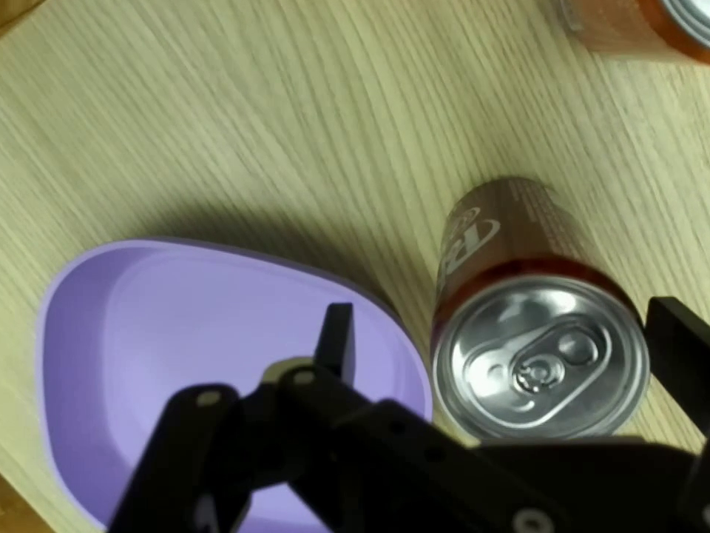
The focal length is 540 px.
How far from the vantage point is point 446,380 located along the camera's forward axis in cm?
14.2

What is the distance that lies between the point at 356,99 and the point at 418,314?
100mm

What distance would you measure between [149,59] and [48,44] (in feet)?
0.145

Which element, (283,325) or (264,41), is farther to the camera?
(283,325)

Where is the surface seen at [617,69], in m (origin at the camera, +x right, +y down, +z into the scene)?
(0.100, -0.075, 0.197)

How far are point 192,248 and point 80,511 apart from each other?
16.9 cm

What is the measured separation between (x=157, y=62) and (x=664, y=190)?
0.215 metres

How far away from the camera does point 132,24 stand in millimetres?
227

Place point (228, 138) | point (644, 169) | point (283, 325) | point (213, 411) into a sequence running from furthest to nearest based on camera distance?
1. point (283, 325)
2. point (228, 138)
3. point (644, 169)
4. point (213, 411)

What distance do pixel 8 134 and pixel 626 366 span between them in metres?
0.270

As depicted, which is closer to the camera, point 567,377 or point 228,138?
point 567,377

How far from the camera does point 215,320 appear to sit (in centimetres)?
27.0

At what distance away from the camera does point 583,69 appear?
0.199m

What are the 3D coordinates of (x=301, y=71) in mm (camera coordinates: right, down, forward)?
(-21, -79, 220)

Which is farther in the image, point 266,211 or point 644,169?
point 266,211

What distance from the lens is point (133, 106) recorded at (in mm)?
240

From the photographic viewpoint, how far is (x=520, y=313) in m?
0.133

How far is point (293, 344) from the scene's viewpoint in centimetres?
26.6

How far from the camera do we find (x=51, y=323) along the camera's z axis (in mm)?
256

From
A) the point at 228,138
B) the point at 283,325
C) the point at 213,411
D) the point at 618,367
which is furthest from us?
the point at 283,325

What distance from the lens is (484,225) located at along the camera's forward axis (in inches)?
6.65

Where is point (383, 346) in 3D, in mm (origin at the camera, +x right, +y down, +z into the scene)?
(14, 38, 257)

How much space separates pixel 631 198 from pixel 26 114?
0.263m
